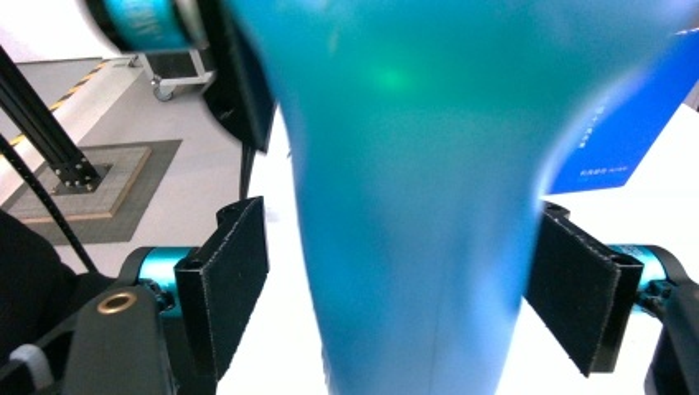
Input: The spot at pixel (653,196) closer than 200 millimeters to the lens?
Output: No
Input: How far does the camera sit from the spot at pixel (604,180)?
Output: The camera is 343 millimeters from the spot at pixel (604,180).
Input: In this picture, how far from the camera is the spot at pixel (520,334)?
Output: 256 millimeters or so.
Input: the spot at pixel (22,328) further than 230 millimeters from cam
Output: Yes
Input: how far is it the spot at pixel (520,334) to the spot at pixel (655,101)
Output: I'd say 223 millimeters.
